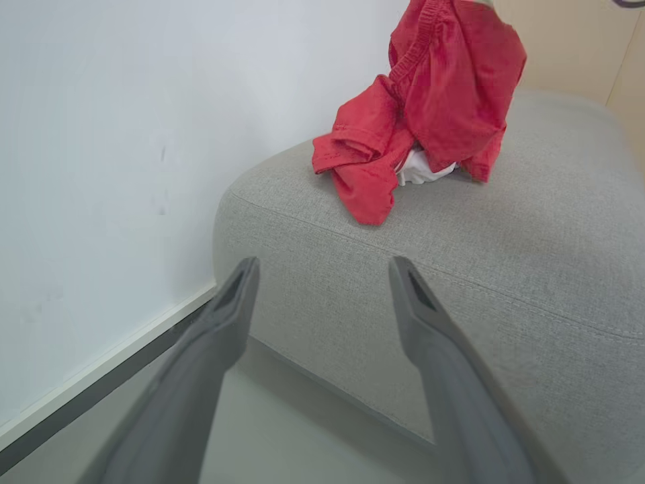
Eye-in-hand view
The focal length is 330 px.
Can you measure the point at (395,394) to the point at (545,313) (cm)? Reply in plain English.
Taking depth into account, the point at (395,394) and the point at (545,313) are 18 centimeters apart.

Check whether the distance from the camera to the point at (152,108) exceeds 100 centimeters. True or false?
false

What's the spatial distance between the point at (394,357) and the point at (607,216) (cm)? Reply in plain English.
The distance of the point at (394,357) from the point at (607,216) is about 28 centimeters.

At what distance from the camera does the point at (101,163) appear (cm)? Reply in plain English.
The point at (101,163) appears at a camera distance of 42 centimeters.

